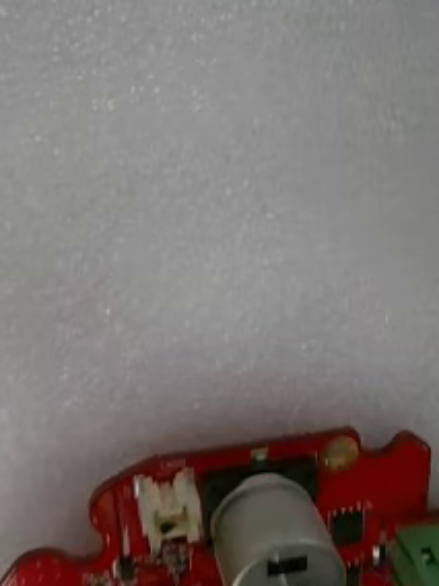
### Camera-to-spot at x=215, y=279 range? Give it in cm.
12 centimetres

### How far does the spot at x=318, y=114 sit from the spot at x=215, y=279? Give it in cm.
3 centimetres

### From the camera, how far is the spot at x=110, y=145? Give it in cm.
11 centimetres

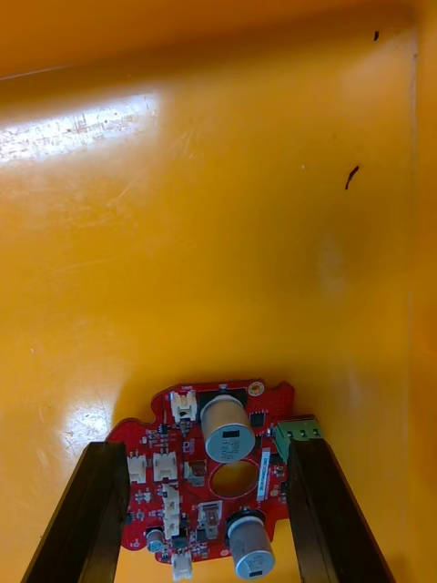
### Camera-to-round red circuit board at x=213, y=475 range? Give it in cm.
13 centimetres

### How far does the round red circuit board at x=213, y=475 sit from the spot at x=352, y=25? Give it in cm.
15 centimetres

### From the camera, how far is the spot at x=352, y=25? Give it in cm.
10 centimetres

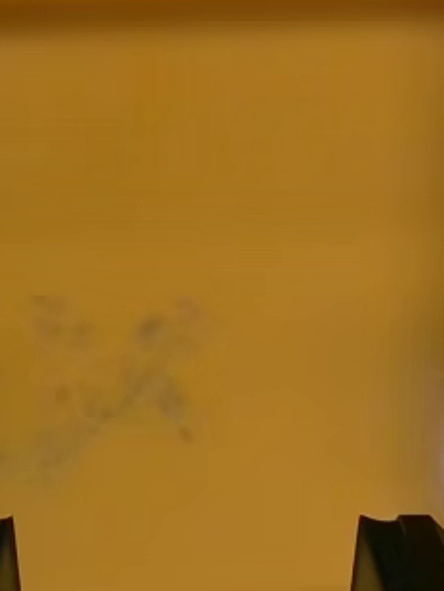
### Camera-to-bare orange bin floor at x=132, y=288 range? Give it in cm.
26 centimetres

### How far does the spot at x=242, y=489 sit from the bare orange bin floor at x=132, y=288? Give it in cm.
9 centimetres

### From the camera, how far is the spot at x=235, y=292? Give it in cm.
26 centimetres

